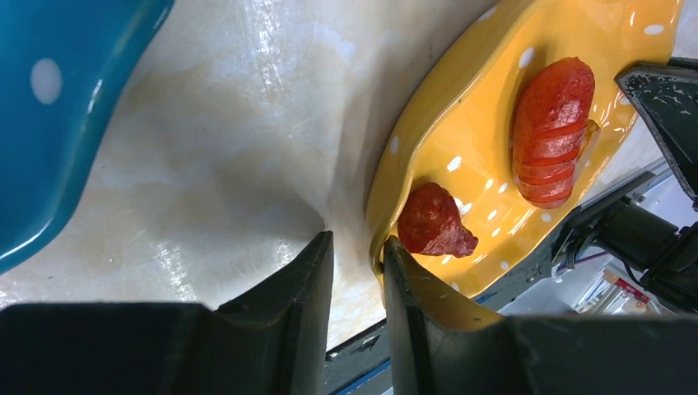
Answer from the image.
If you guide a person facing the camera toward the red sausage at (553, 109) by clock directions, with 12 straight ahead, is it closer to 3 o'clock or 9 o'clock? 9 o'clock
To spot the red sausage near the end of an edge-to-edge sweep of the photo, should the sweep begin at the left or right edge? left
